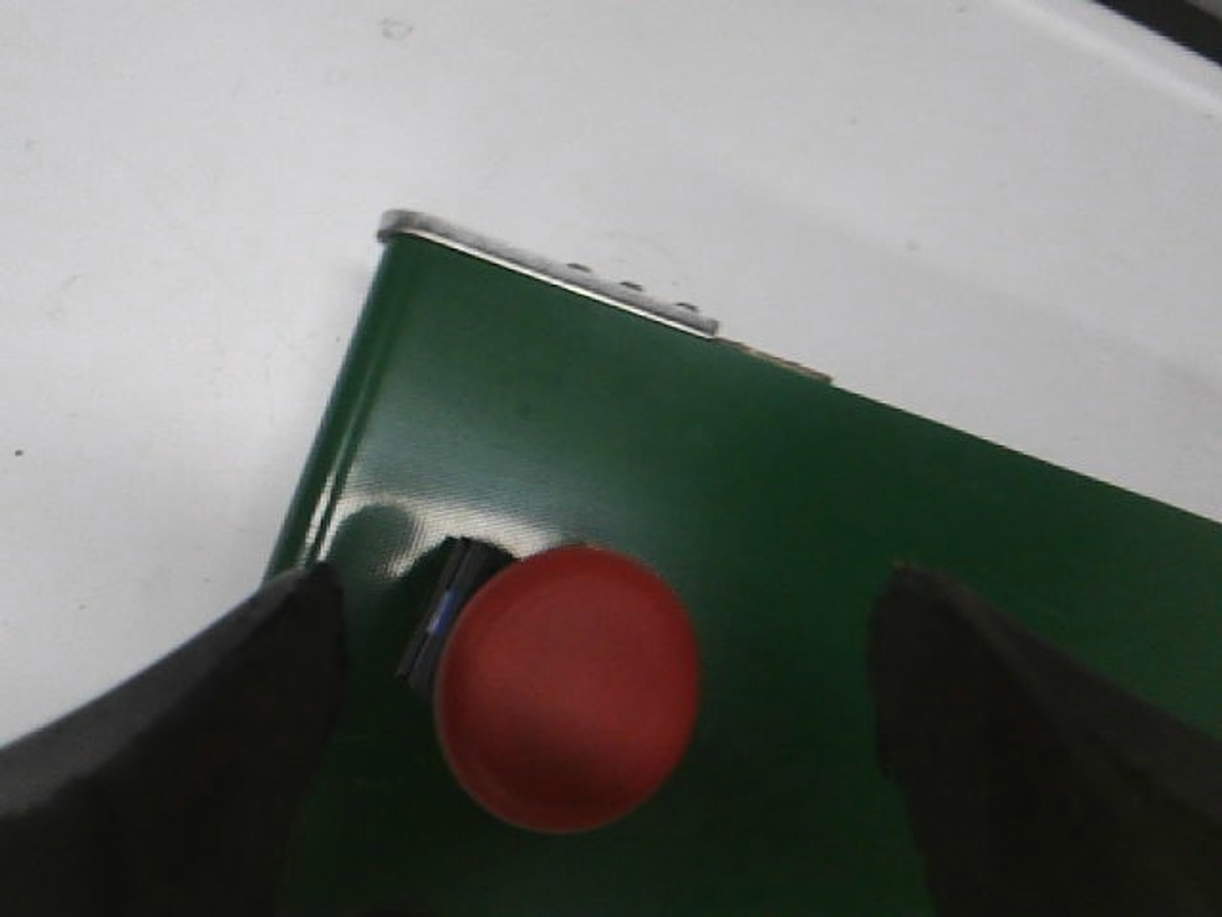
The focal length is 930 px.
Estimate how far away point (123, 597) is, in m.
0.24
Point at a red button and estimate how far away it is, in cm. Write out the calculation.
Pixel: (566, 696)
Opposite edges: (567, 547), (567, 831)
Size in pixels = 831 − 547 = 284 px
True size ≈ 4.1 cm
Depth = focal length × true size ÷ size in pixels = 930 × 4.1 ÷ 284 = 13.4 cm
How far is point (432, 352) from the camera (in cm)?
20.3
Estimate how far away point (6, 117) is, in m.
0.25
